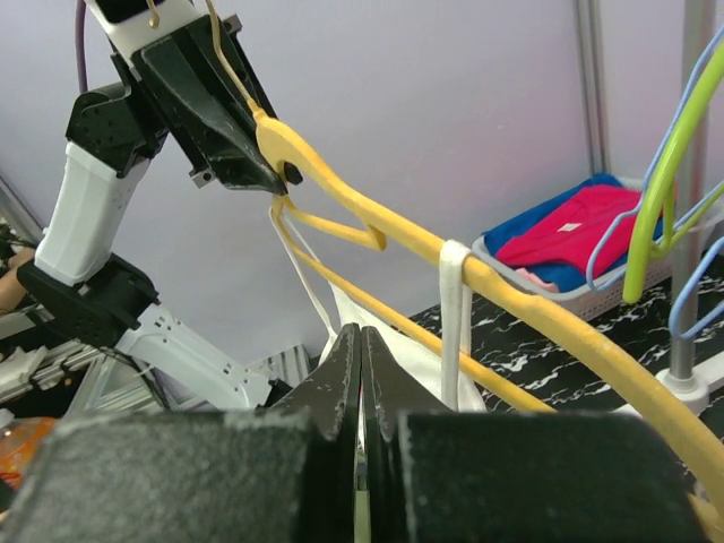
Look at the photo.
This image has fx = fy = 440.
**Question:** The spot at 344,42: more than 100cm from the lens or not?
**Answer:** no

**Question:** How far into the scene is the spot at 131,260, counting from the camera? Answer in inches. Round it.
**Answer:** 31in

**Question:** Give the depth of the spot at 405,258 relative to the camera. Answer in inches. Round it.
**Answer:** 36in

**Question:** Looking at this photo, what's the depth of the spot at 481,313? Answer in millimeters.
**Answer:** 837mm

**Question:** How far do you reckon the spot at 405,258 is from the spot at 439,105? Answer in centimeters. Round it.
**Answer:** 30cm

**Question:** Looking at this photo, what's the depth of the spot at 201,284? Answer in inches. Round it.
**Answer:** 33in

